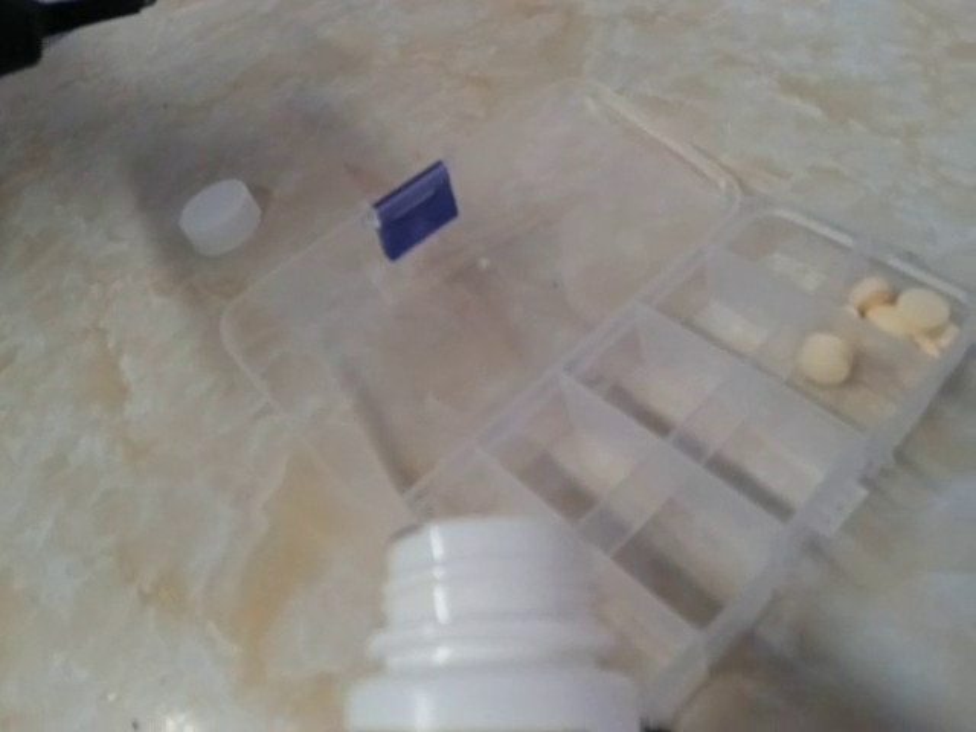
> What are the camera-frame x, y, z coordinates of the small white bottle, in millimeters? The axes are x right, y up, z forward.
1, -28, 76
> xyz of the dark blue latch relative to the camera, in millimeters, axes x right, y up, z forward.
-18, 41, 207
